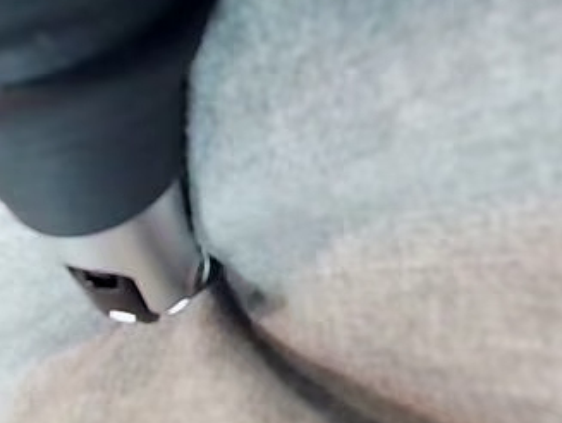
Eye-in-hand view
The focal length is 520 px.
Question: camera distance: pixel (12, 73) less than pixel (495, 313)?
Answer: yes

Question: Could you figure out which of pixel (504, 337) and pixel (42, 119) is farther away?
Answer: pixel (504, 337)

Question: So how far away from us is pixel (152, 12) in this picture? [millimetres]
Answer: 70 mm

